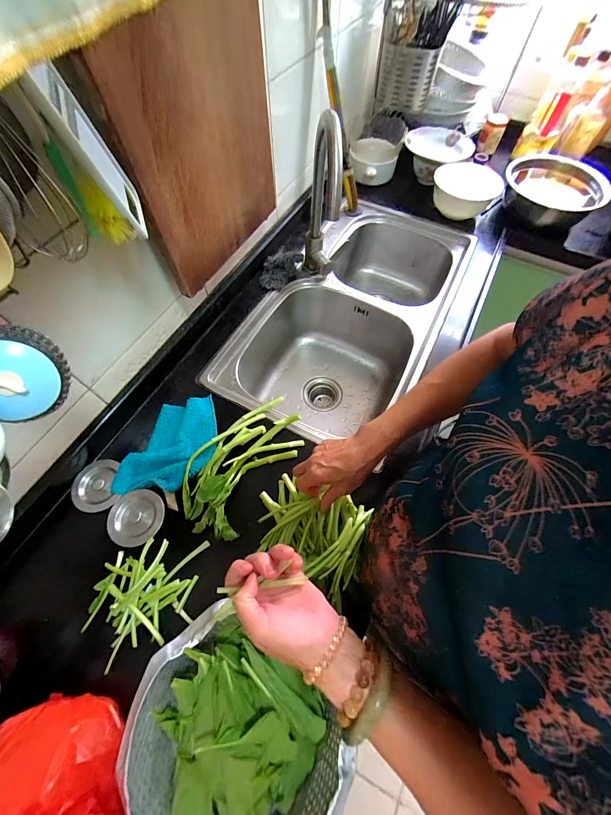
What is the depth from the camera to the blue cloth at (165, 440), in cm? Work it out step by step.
Edge pixels: (195, 397), (122, 495)
Real size across the view: about 21.9 cm
Size in the image = sqrt((195 - 122)^2 + (495 - 397)^2) = 122 px
Focal length: about 310 px
Distance = focal length * real size / size in the image = 310 * 21.9 / 122 = 55.6 cm
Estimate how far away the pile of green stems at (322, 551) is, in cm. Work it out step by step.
Edge pixels: (259, 496), (365, 532)
Real size across the view: about 17.7 cm
Size in the image = sqrt((365 - 259)^2 + (532 - 496)^2) = 112 px
Distance = focal length * real size / size in the image = 310 * 17.7 / 112 = 49.0 cm
